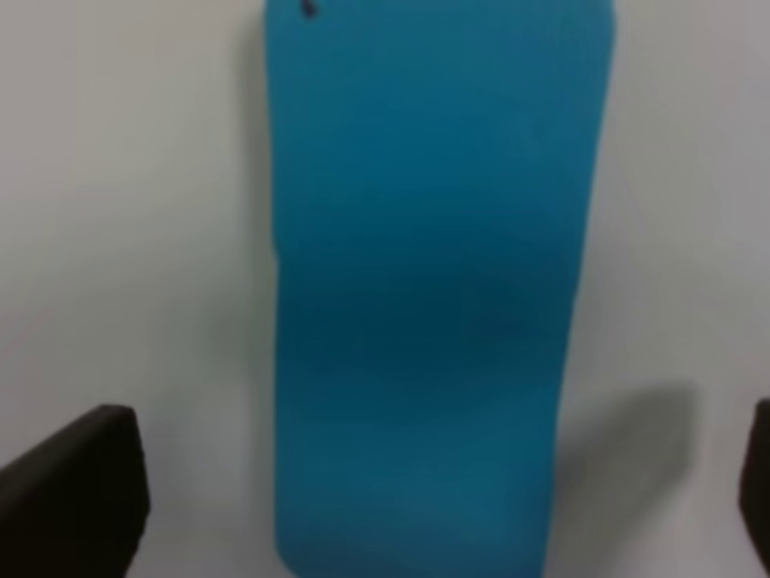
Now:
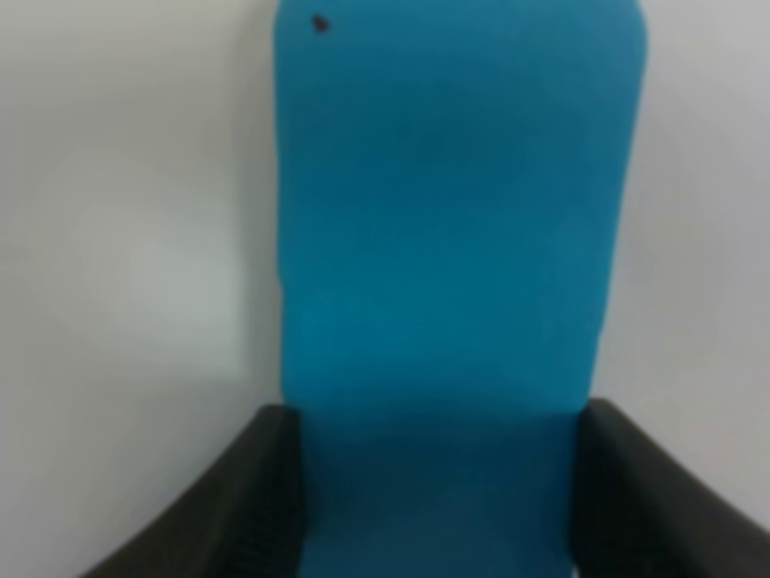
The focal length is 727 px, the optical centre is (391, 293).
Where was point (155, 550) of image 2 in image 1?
on the gripper
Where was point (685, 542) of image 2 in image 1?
on the gripper
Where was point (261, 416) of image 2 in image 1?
on the gripper
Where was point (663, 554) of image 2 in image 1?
on the gripper
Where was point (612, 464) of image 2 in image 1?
on the gripper
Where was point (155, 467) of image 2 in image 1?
out of view
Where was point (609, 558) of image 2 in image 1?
on the gripper
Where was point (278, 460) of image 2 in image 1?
on the gripper
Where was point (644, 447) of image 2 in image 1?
on the gripper
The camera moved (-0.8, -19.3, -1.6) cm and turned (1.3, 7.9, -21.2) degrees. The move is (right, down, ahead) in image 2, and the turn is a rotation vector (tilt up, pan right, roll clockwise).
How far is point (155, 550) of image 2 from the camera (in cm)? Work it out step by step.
Match in image 1: it moves with the camera, so can't triangulate
Depth by eye ~ 8.1 cm
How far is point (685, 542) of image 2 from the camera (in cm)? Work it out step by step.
Match in image 1: it moves with the camera, so can't triangulate
Depth by eye ~ 8.0 cm
